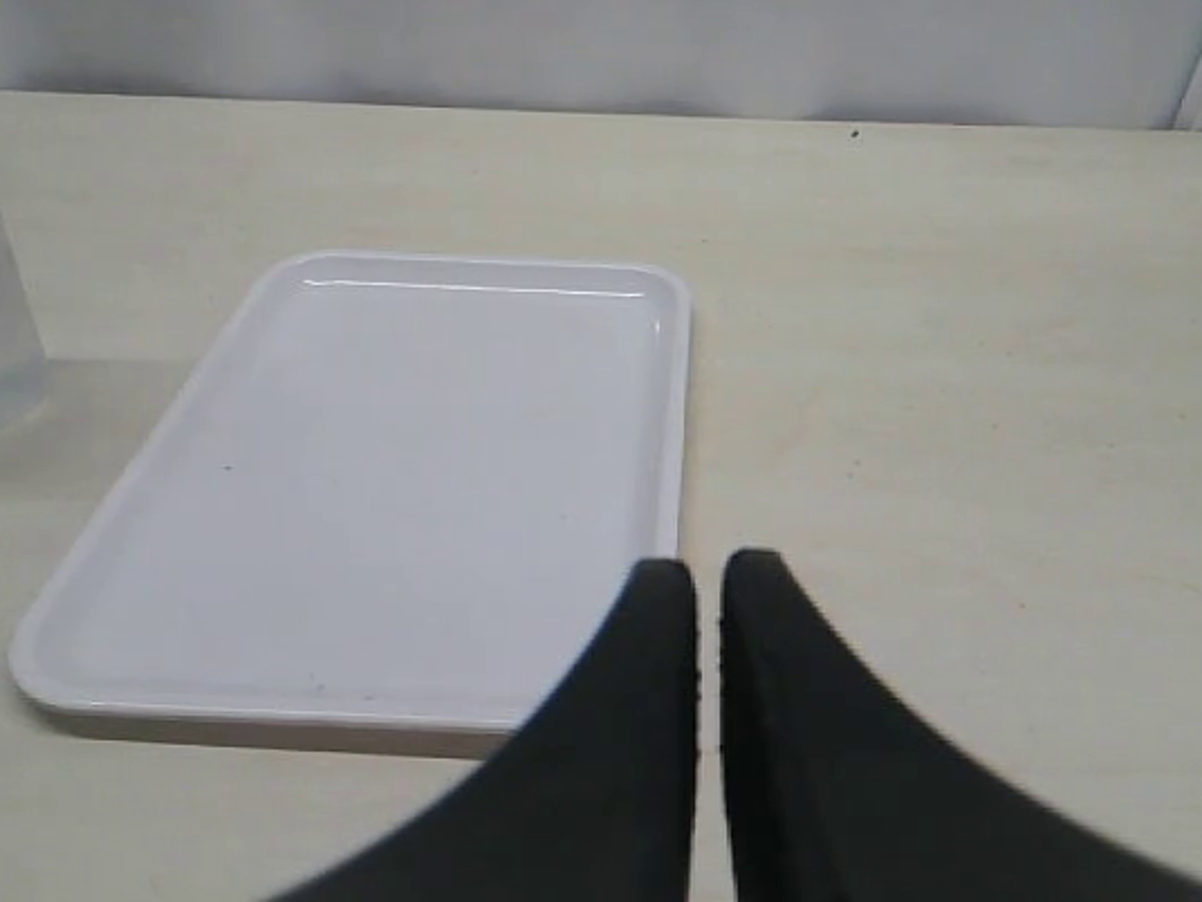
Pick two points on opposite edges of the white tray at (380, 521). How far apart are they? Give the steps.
True span ≈ 20.2 cm
Edge pixels: (121, 479), (679, 505)
Span in the image = √((679 - 121)² + (505 - 479)²) = 559 px
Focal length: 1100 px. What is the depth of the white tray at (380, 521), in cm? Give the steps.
Depth = focal length × true span / span in the image = 1100 × 20.2 / 559 = 39.7 cm
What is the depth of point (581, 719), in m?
0.081
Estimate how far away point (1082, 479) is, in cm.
43.8
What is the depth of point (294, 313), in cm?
50.9
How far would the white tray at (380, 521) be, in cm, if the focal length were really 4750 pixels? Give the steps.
Depth = focal length × true span / span in the image = 4750 × 20.2 / 559 = 171.6 cm
